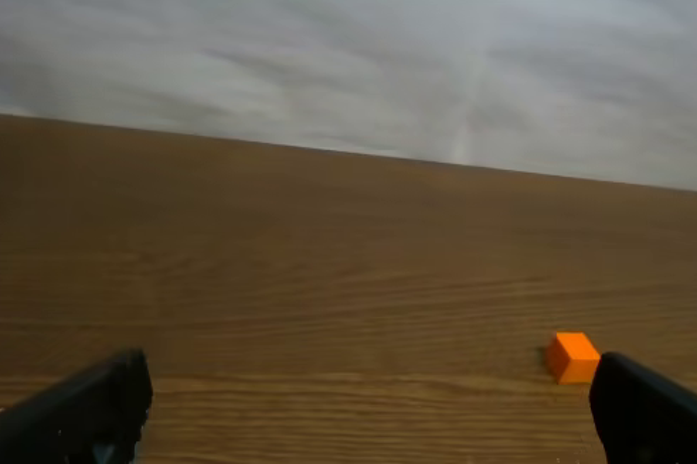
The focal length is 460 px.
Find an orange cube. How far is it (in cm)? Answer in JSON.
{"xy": [571, 355], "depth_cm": 33.8}
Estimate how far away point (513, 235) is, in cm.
52.8
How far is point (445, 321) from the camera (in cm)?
37.9
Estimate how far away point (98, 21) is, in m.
0.52
